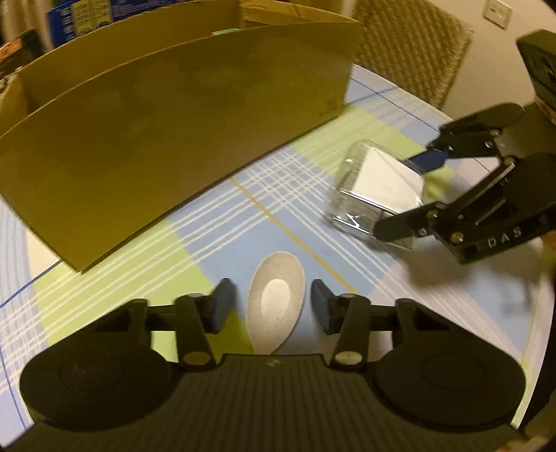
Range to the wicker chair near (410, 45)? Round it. 61 centimetres
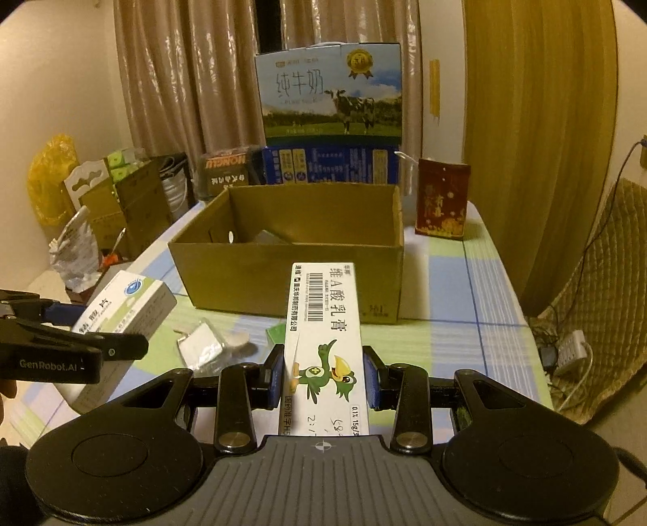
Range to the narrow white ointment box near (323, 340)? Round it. 13 centimetres
